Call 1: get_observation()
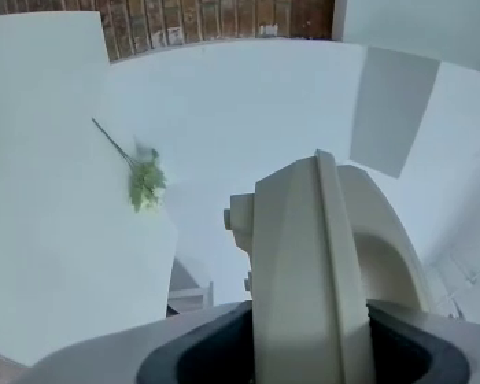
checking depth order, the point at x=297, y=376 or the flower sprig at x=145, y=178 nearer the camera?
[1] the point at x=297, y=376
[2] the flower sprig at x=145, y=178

[1]

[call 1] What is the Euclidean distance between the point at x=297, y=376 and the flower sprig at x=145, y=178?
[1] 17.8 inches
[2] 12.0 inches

[1]

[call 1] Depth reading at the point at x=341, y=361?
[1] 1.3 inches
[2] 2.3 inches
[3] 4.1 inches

[2]

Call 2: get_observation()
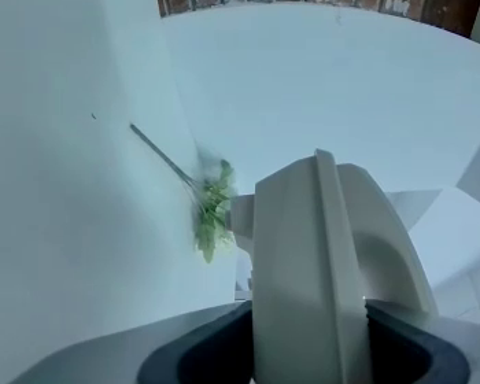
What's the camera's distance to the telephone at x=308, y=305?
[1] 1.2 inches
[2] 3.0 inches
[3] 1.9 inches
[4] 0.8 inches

[2]

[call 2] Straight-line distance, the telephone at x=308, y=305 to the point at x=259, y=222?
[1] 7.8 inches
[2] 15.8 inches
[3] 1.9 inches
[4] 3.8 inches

[3]

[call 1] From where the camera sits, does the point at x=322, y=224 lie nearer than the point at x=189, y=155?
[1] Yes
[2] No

[1]

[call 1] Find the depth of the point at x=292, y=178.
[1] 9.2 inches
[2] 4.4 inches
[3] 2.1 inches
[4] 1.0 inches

[2]

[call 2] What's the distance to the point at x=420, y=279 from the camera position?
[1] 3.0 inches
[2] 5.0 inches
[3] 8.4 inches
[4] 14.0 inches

[1]

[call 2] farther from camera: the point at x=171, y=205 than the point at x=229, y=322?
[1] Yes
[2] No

[1]

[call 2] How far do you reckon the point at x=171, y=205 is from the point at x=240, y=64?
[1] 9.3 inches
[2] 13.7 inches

[1]

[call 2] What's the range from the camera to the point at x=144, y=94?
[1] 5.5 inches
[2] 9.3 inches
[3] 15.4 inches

[2]

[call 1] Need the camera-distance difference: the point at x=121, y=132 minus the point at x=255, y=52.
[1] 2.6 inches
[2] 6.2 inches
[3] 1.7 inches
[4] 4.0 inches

[1]

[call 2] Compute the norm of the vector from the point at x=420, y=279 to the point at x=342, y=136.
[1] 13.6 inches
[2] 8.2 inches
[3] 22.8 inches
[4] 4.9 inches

[1]

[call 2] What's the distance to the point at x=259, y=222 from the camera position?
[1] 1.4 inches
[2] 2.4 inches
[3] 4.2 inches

[3]

